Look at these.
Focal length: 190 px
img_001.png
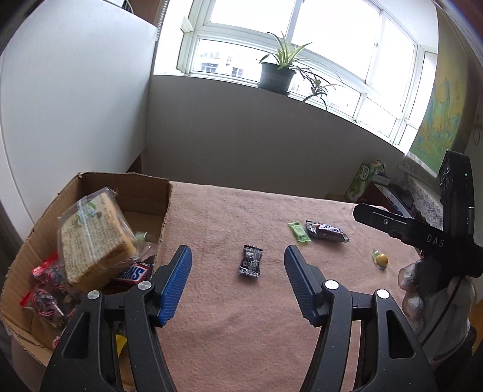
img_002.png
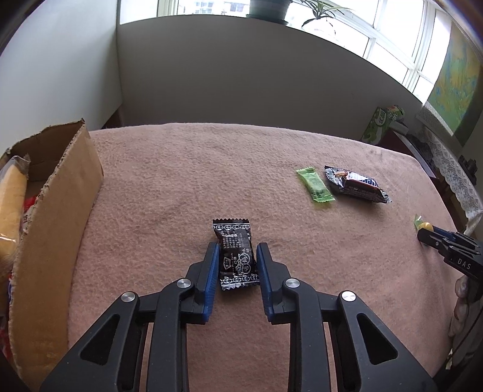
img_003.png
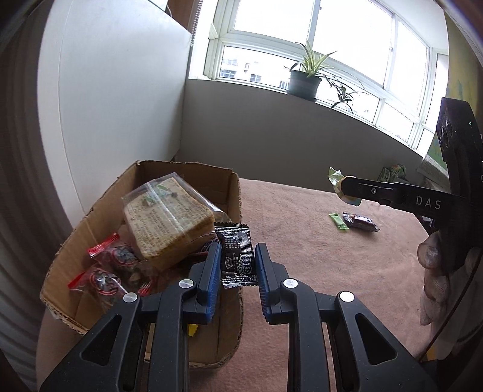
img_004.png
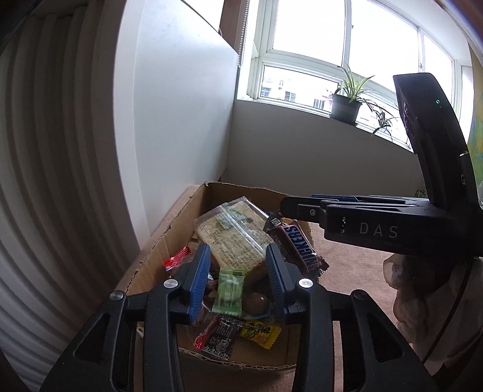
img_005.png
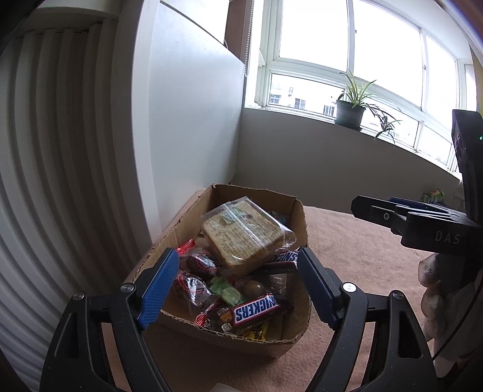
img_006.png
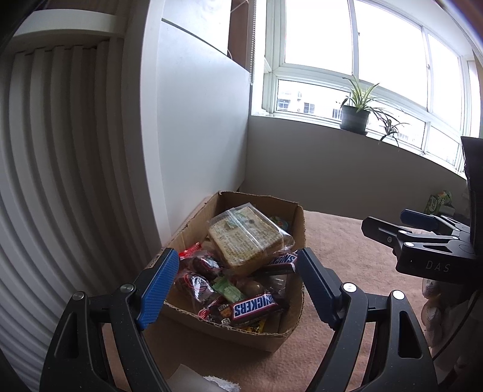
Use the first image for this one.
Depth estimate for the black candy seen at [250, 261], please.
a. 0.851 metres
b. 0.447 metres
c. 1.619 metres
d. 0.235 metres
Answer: d
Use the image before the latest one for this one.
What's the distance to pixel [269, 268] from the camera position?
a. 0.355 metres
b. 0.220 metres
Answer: b
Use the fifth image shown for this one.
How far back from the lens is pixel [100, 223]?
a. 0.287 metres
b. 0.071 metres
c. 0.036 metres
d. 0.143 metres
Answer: a
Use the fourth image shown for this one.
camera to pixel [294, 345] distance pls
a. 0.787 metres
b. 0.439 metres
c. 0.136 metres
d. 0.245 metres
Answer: c
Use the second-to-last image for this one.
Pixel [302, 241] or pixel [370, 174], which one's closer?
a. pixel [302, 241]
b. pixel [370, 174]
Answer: a
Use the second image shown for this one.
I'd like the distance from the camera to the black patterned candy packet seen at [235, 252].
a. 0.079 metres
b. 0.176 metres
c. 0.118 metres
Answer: c
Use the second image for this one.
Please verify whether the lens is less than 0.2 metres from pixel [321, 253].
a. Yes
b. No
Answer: a
